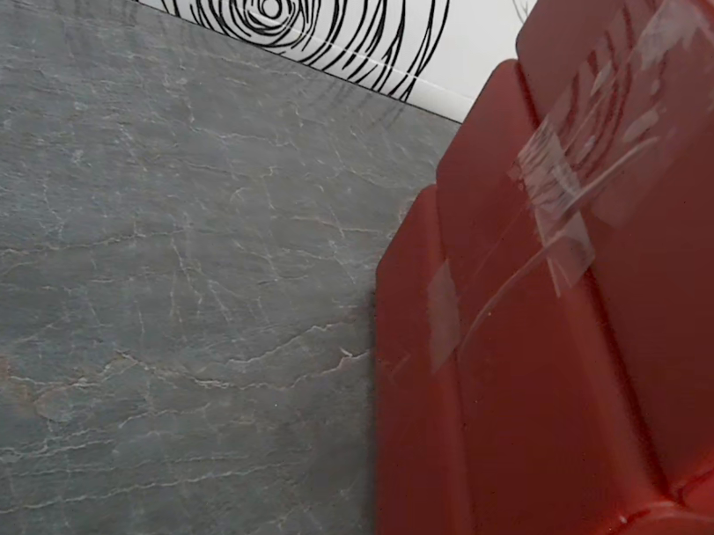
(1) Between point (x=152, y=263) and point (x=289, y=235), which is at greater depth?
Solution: Point (x=289, y=235)
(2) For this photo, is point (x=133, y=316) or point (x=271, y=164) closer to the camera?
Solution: Point (x=133, y=316)
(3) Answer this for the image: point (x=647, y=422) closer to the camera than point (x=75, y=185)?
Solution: Yes
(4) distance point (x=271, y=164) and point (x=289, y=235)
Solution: 2.3 inches
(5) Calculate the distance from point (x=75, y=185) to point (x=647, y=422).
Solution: 11.1 inches
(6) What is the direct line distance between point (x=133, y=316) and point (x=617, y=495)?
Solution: 8.6 inches
